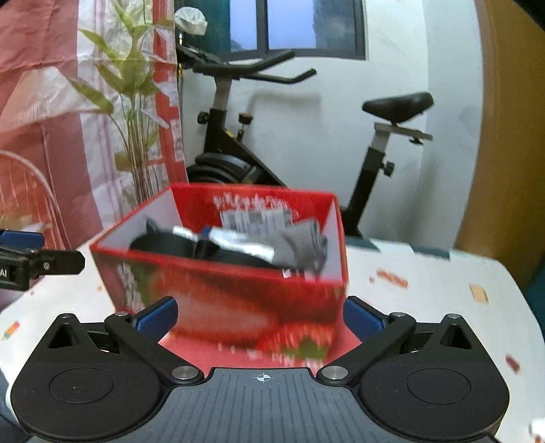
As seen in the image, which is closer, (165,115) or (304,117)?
(165,115)

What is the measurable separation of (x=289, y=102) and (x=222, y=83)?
1.146 ft

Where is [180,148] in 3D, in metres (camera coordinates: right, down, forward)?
(-0.281, -0.317, 0.826)

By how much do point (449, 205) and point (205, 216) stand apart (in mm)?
691

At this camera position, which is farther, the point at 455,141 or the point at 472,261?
the point at 455,141

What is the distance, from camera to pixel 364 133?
0.965 metres

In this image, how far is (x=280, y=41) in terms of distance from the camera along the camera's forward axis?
99.0 centimetres

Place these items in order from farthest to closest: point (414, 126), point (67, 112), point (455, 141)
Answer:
point (414, 126)
point (455, 141)
point (67, 112)

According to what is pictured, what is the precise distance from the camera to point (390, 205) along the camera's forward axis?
42.29 inches

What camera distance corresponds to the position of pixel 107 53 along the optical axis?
0.429 metres

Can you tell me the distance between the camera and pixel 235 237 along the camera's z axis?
42.0cm

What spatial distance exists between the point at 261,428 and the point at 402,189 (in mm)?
1203

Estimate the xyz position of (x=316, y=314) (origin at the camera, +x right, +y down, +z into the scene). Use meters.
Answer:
(0.054, 0.074, 0.236)

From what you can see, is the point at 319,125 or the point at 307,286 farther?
the point at 319,125

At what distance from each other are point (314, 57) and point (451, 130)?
0.650 metres

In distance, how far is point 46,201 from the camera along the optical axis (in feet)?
1.307

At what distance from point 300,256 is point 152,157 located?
60.0 centimetres

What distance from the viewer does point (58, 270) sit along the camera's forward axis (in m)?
0.147

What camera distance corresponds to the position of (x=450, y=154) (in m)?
0.604

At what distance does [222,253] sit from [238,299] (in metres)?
0.095

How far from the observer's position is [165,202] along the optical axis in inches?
17.46

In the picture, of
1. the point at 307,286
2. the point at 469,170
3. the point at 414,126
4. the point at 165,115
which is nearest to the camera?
the point at 307,286

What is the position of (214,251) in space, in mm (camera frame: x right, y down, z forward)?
(-60, 18, 332)
